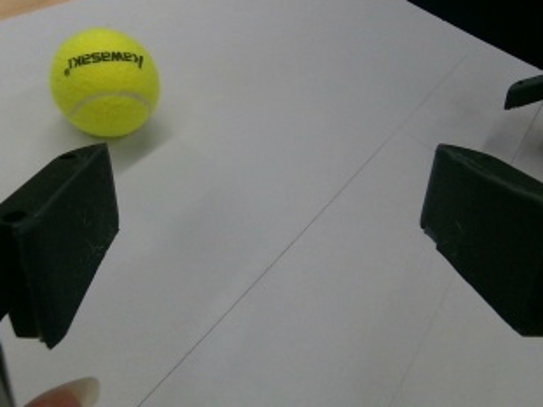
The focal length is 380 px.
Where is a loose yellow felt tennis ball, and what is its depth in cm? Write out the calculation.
Pixel: (103, 79)
Endpoints: (68, 118), (140, 45)
Size in pixels = sqrt((140 - 68)^2 + (118 - 45)^2) = 103 px
True size: about 6.2 cm
Distance = focal length * true size / size in pixels = 380 * 6.2 / 103 = 22.9 cm
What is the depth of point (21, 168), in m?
0.23
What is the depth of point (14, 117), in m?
0.26
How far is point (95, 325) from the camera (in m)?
0.19
